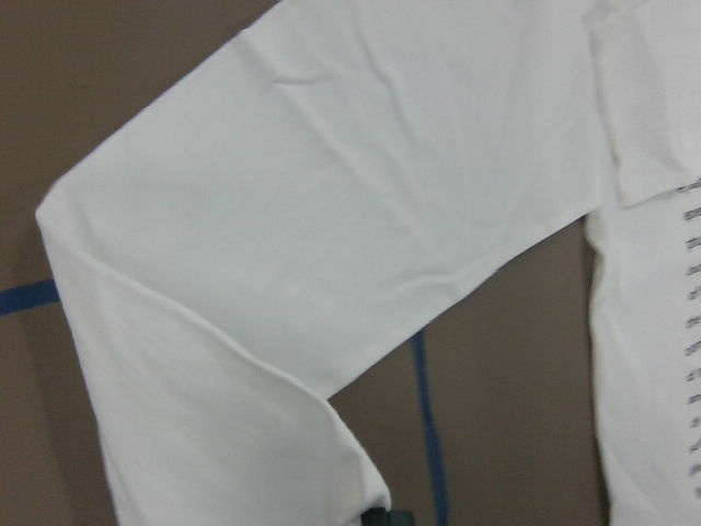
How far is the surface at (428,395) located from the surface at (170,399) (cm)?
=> 15.0
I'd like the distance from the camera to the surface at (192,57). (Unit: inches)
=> 9.0
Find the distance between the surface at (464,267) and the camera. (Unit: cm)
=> 30.7
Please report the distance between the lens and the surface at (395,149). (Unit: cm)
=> 27.9
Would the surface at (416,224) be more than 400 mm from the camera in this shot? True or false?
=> false
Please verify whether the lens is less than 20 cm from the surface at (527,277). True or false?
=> false
